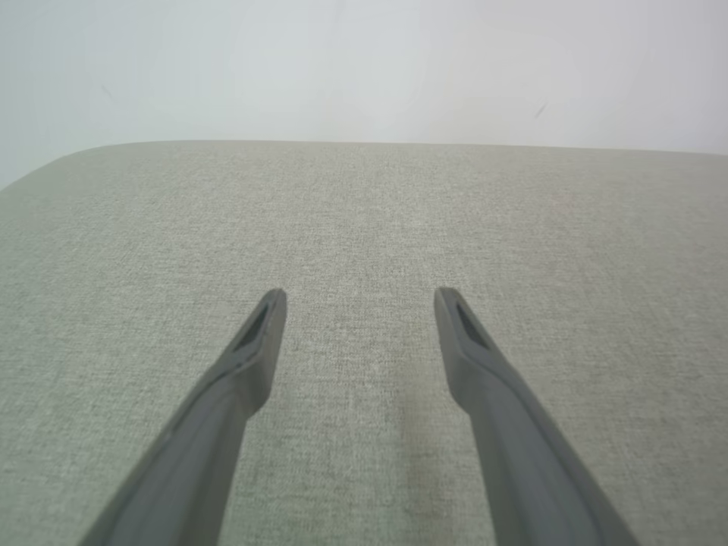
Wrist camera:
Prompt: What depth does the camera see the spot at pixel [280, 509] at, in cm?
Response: 12.0

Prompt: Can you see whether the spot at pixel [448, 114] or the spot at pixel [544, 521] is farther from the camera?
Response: spot at pixel [448, 114]

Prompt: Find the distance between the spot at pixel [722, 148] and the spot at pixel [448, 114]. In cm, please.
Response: 41.3

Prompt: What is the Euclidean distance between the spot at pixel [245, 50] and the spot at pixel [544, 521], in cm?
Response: 56.5

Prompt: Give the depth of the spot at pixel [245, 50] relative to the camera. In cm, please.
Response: 47.9

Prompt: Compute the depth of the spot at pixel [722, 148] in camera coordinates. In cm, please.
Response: 53.4

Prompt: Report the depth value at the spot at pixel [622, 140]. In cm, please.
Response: 53.8

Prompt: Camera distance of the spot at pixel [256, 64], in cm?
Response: 48.8

